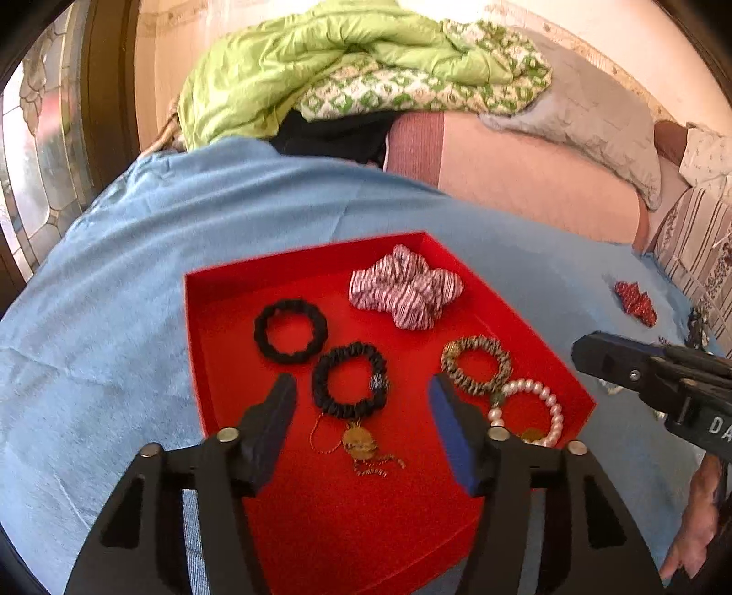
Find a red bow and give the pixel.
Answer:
[636,298]

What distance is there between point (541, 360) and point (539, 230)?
1.241 ft

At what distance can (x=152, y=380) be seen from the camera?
15.0 centimetres

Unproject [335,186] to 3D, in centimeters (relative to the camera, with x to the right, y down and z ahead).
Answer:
(-4.5, -18.7, 41.1)

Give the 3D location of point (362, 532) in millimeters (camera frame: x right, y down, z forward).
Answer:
(-1, 119, 111)

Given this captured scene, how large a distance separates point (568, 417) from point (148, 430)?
304 millimetres

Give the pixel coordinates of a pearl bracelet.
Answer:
(531, 408)

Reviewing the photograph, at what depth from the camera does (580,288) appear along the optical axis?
323 mm

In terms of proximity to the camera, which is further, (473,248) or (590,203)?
(590,203)

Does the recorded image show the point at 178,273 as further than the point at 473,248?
No

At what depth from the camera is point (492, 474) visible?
0.205ft

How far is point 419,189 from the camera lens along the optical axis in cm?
48.7

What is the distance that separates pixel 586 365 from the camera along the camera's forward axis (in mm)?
106

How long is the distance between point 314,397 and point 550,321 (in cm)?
25.9

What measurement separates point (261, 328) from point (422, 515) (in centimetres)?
16.0

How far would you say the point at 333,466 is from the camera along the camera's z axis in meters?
0.138

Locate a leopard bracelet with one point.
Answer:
(476, 364)

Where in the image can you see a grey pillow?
(590, 119)

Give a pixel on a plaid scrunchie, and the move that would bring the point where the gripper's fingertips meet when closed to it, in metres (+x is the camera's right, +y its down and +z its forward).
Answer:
(405, 289), offset (0.032, -0.048, 0.083)

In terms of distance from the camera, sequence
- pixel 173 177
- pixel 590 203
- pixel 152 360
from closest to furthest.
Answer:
pixel 152 360 < pixel 173 177 < pixel 590 203

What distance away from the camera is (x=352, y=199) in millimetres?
388

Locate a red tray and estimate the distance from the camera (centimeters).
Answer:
(220, 366), 16.9 centimeters

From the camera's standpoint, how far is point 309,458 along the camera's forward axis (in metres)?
0.139
